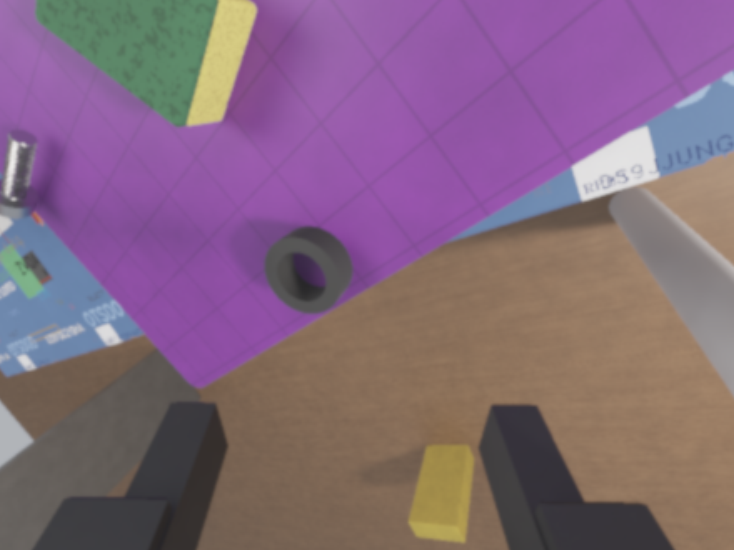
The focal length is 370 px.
Operator: What's the front-to-back distance from the bolt near (15, 179) to the spot at pixel (354, 424), relative to the camera?
Robot: 142.0 cm
Operator: Depth of the sponge near (147, 22) from the viewer?
Robot: 15.8 cm
Operator: depth of the spot at pixel (376, 149)
Robot: 18.5 cm
Operator: What's the z-distance of the spot at pixel (391, 85) from the camera?
Robot: 16.9 cm
Operator: Which one's nearer, the spot at pixel (27, 210) or the spot at pixel (217, 400)?
Robot: the spot at pixel (27, 210)
Operator: How far from the camera would you say the spot at pixel (574, 102) is?
Robot: 15.1 cm
Operator: Distance of the spot at pixel (631, 52) from the lens?
Robot: 13.8 cm
Operator: how far apart the sponge near (147, 22) and the spot at pixel (391, 85)
Robot: 11.3 cm
